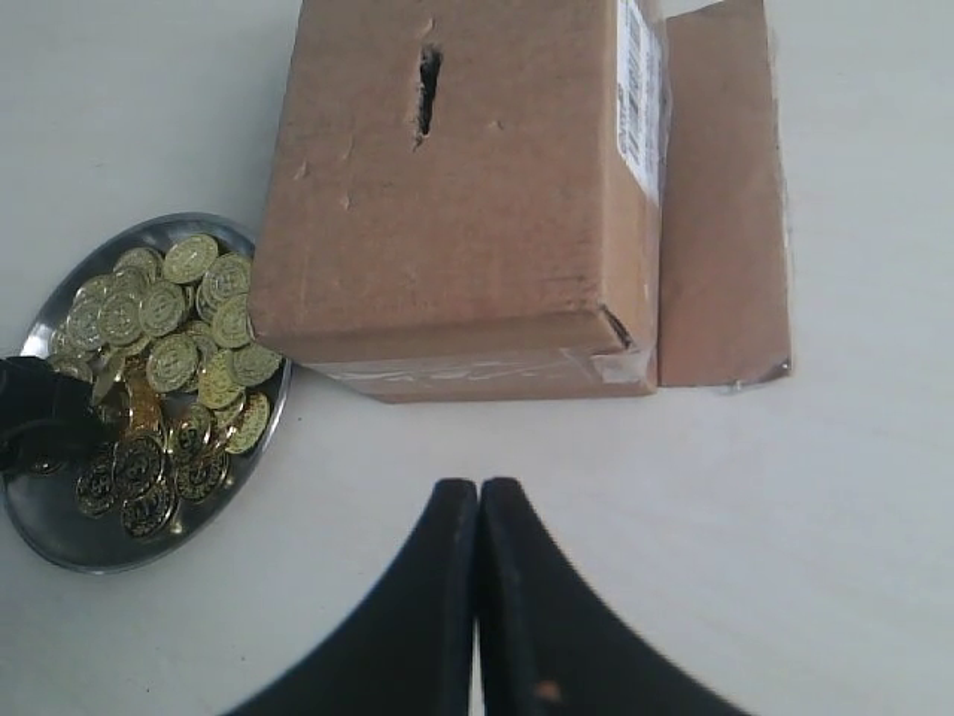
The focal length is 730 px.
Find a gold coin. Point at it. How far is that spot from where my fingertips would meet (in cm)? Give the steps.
Where the fingertips would meet: pixel (471, 524), depth ~ 12.0 cm
Gold coin: pixel (187, 261), depth ~ 43.3 cm
Ahead = object depth - fingertip depth = 43.3 - 12.0 = 31.3 cm
Right of the fingertips ~ -16.8 cm
Down from the fingertips ~ -7.1 cm
Distance = sqrt(ahead**2 + right**2 + down**2) = sqrt(31.3**2 + (-16.8)**2 + (-7.1)**2) = 36.2 cm
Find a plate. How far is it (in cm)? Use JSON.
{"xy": [78, 543], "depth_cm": 39.6}
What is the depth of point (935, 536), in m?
0.262
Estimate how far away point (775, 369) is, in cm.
29.9
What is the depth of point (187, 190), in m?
0.476
